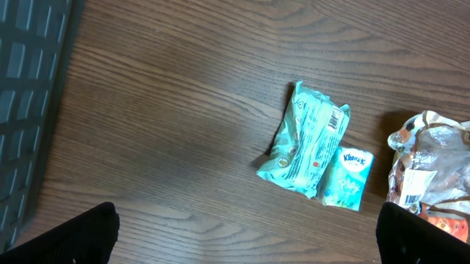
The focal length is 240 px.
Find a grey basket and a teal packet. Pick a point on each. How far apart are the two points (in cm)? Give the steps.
Grey basket: pixel (38, 21), depth ≈ 18.7 cm
Teal packet: pixel (312, 128), depth ≈ 27.4 cm
Difference across the image ≈ 25.8 cm
Depth difference = 27.4 - 18.7 = 8.7 cm
Total distance = sqrt(difference across the image^2 + depth difference^2) = sqrt(25.8^2 + 8.7^2) = 27.2 cm
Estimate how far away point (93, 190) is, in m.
0.29
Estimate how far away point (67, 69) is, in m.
0.27
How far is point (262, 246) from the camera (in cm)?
32.0
